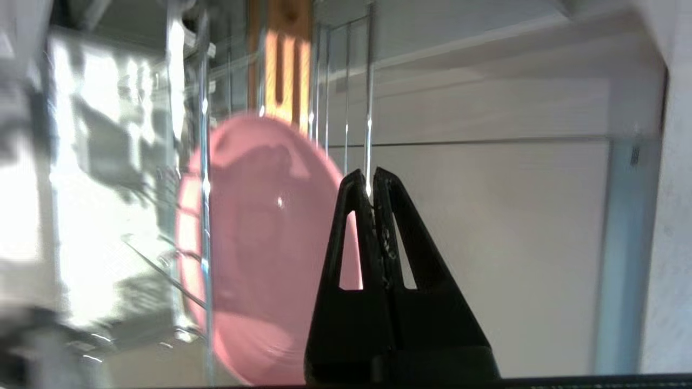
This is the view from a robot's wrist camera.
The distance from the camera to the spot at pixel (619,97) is 0.293 metres.
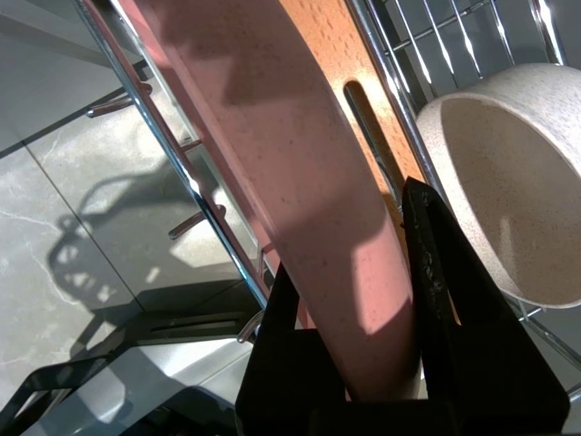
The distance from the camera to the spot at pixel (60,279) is 0.790 metres.
